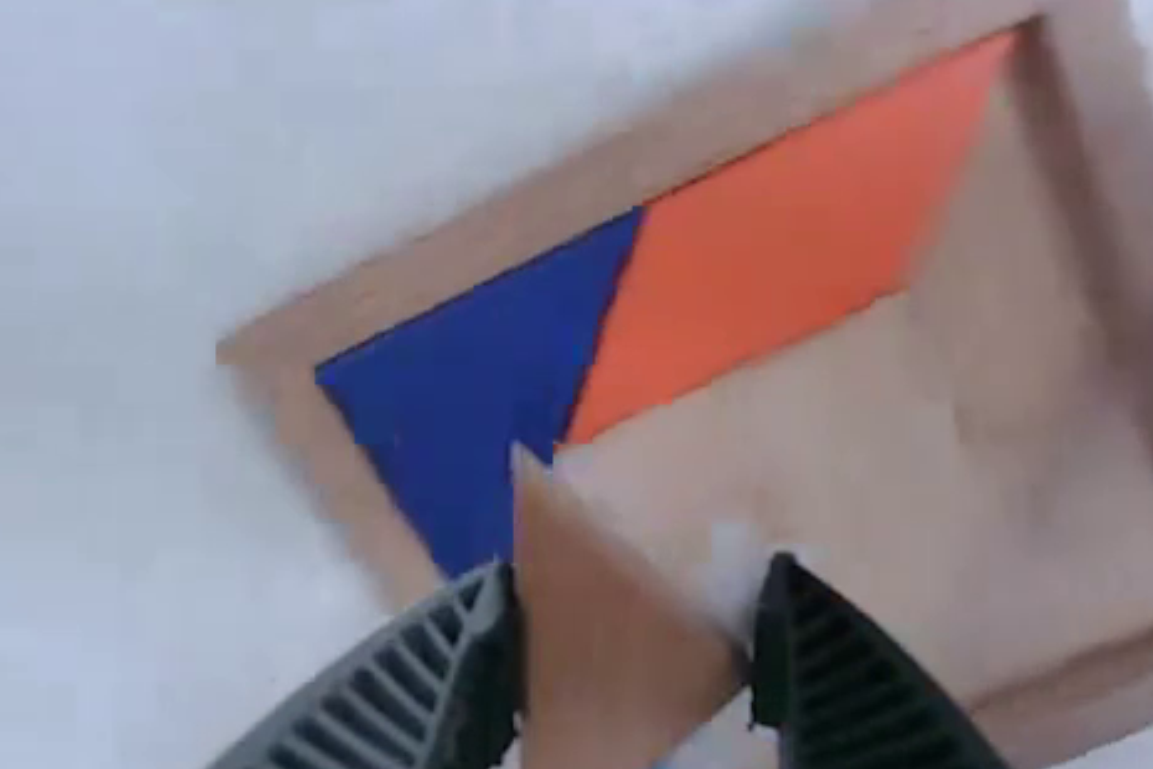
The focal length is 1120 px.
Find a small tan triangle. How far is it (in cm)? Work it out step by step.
Pixel: (628, 671)
Opposite edges: (527, 662), (738, 655)
Size in pixels = √((738 − 527)² + (662 − 655)²) = 211 px
Actual size ≈ 2.4 cm
Distance = focal length × actual size ÷ size in pixels = 1120 × 2.4 ÷ 211 = 12.7 cm
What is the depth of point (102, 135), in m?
0.152
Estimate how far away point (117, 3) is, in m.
0.145
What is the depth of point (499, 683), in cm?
11.4
